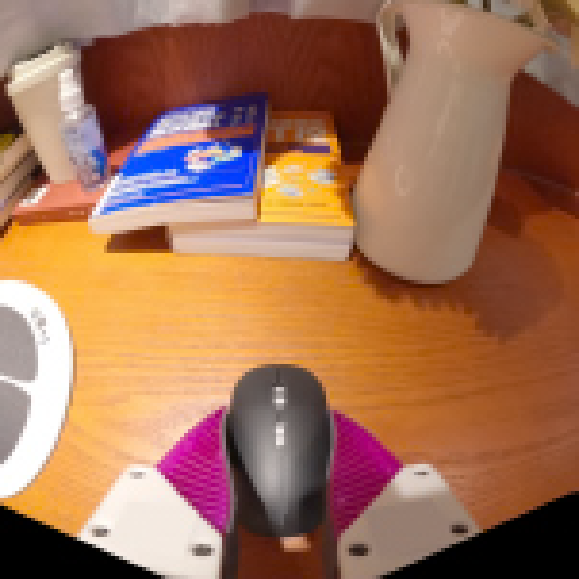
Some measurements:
Input: Distance of pixel (258, 557) from the lens? Roughly is fine. Say it as you would aloud.
Output: Fourteen centimetres
Input: how far away is pixel (320, 423) from the camera in this shot
Roughly is fine. Say it as you would aloud.
Output: Thirteen centimetres
Input: Along the viewing direction, how far away is pixel (109, 350)? Roughly is fine. Say it as you would aloud.
Output: Twenty-two centimetres
Input: Next, the distance between pixel (358, 274) and pixel (109, 350). Roughly is fine. Say it as you would aloud.
Output: Twenty centimetres
Input: Pixel (358, 274) — depth? Roughly is fine. Say it as you would aloud.
Output: Twenty-seven centimetres
Input: Tell me the distance from the viewpoint to pixel (36, 370). Roughly is fine. Say it as you would aloud.
Output: Twenty centimetres
Input: Not the pixel distance, the real one: how far is pixel (258, 557) from pixel (147, 174)? Roughly is fine. Say it as you would aloud.
Output: Thirty-one centimetres
Input: I want to know how far pixel (147, 174) is from the camera. Roughly is fine. Say it as you would aloud.
Output: Twenty-seven centimetres
